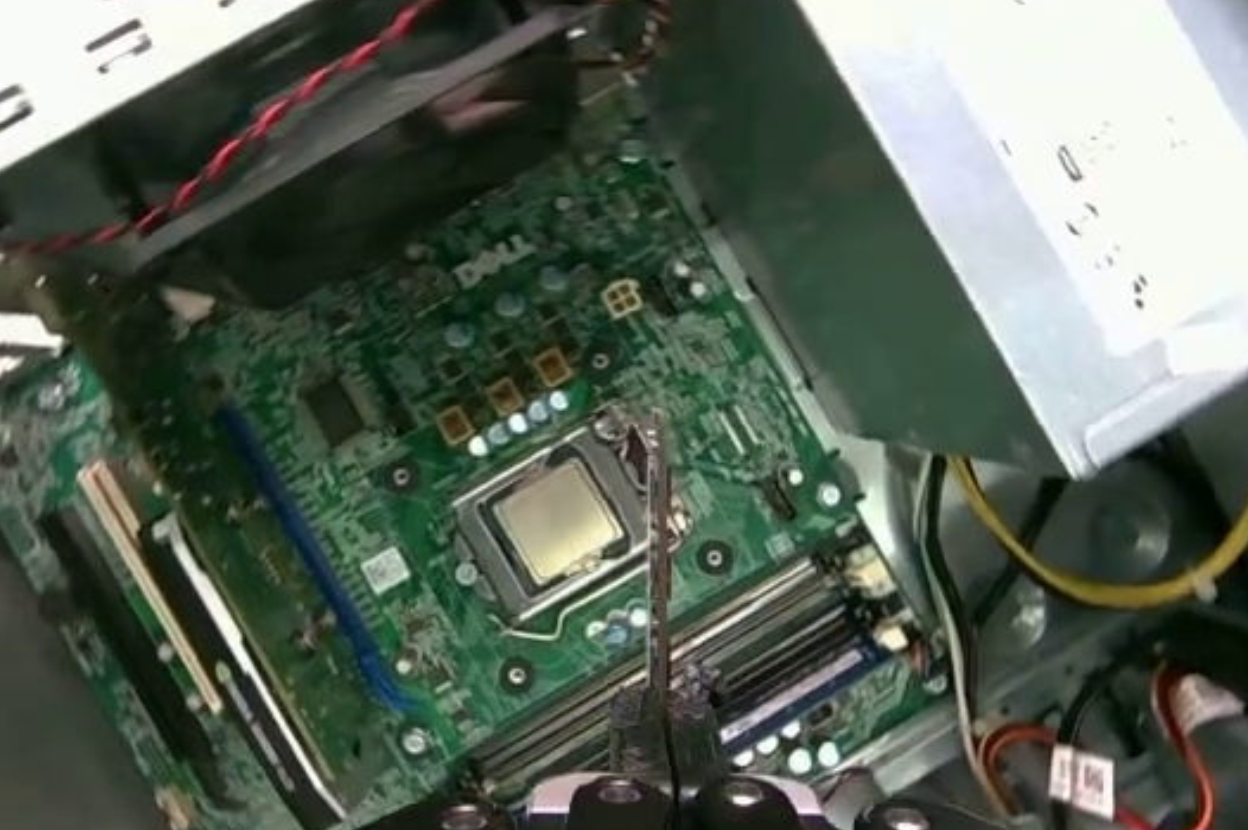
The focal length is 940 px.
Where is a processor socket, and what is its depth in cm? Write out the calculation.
Pixel: (551, 527)
Opposite edges: (478, 561), (631, 485)
Size in the image = √((631 - 478)² + (561 - 485)²) = 171 px
Actual size ≈ 5.5 cm
Distance from the camera = focal length × actual size / size in the image = 940 × 5.5 / 171 = 30.2 cm
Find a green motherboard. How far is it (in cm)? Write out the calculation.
Pixel: (352, 508)
Opposite edges: (71, 643), (800, 413)
Size in the image = √((800 - 71)² + (643 - 413)²) = 764 px
Actual size ≈ 24.8 cm
Distance from the camera = focal length × actual size / size in the image = 940 × 24.8 / 764 = 30.5 cm
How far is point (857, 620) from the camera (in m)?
0.30
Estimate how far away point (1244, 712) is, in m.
0.26
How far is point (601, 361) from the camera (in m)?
0.31
